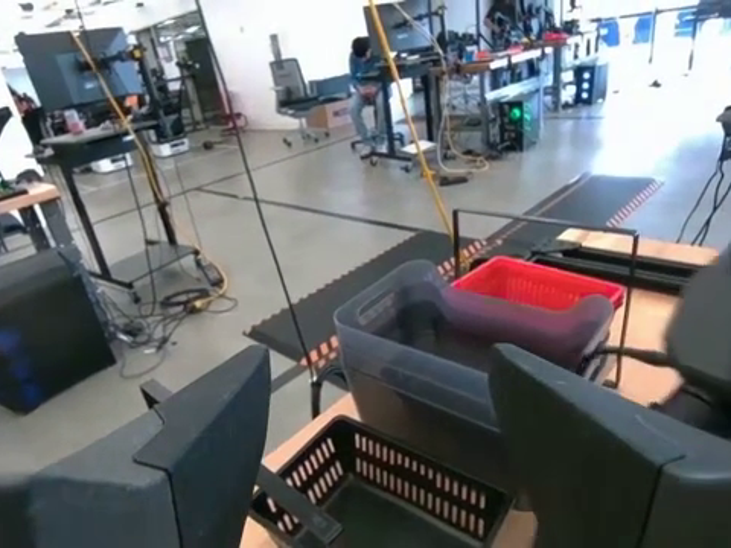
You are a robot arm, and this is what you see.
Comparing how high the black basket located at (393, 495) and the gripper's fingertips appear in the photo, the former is lower.
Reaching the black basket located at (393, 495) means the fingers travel 1.3 in to the right, 10.5 in down and 9.5 in forward.
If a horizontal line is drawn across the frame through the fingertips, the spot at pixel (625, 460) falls below it.
